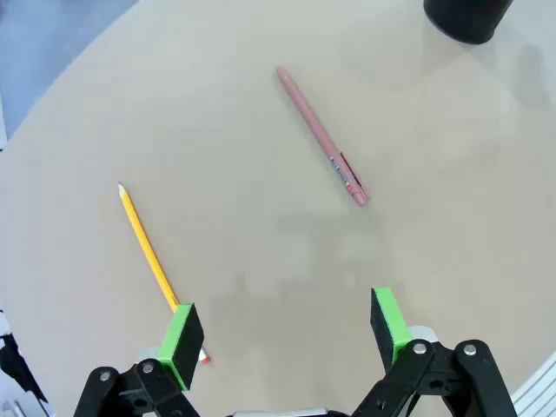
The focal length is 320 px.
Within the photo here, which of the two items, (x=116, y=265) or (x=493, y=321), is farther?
(x=116, y=265)

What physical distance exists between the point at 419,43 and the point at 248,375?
1.118 ft

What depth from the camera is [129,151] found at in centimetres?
28.3

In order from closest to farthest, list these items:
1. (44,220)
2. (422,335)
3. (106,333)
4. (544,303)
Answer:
(422,335) < (544,303) < (106,333) < (44,220)

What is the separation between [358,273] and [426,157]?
11.1 centimetres

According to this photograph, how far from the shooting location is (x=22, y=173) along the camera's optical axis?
31.3cm

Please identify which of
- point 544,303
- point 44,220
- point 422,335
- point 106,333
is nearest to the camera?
point 422,335

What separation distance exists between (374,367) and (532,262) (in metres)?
0.169

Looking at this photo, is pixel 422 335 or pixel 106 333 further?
pixel 106 333

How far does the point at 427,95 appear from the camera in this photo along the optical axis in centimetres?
24.3

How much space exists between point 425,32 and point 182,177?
272mm

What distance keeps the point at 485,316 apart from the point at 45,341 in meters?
0.469

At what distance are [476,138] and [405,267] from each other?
131 mm

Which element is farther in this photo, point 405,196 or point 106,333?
point 106,333

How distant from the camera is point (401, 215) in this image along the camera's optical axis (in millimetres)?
239

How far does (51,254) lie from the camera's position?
0.291 m

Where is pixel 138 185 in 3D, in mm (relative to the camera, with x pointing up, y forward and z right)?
(30, 278, -135)

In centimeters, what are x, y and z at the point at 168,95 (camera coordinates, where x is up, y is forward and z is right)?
(12.1, 28.2, -11.2)

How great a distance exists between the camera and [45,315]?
286 mm

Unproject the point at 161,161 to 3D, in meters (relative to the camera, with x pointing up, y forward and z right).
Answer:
(0.052, 0.276, -0.112)

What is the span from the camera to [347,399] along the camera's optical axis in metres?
0.231

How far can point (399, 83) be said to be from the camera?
0.813 feet

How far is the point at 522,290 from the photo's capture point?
21.4 centimetres
